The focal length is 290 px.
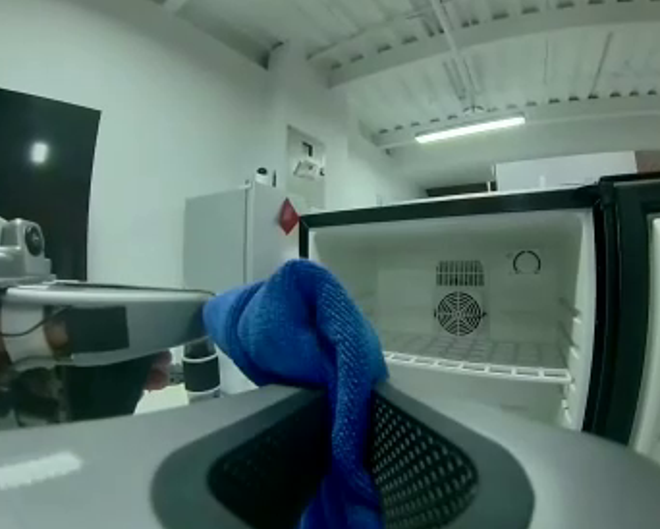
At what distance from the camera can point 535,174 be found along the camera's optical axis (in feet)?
10.07

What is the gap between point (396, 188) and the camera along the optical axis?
14.232 feet

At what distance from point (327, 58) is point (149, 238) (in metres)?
2.12

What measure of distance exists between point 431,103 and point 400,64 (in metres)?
1.10

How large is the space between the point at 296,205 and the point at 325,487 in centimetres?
159.0

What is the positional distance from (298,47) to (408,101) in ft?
4.78

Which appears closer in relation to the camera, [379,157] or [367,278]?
[367,278]

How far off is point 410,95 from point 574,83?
5.906 ft

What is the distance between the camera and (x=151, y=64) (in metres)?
1.40

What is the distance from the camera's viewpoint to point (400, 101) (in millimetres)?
2973

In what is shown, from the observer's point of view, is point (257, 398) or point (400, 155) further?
point (400, 155)

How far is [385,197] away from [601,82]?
118.39 inches

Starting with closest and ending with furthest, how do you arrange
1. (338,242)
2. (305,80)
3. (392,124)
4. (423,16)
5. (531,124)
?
(338,242), (423,16), (305,80), (531,124), (392,124)

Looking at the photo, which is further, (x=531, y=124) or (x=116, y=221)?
(x=531, y=124)

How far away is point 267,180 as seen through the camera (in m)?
1.59

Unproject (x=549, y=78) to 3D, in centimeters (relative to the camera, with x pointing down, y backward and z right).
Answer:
(-183.8, -211.5, 218.0)

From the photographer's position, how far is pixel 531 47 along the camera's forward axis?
5.743ft

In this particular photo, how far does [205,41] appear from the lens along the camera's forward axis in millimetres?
1675

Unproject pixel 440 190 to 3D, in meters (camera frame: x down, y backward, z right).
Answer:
(-1.113, -4.121, 1.673)

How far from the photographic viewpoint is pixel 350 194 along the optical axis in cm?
301.3

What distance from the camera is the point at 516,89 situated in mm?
2433

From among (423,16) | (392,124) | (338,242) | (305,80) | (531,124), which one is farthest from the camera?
(392,124)

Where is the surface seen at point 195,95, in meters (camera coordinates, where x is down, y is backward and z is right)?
(-1.095, -1.669, -0.906)
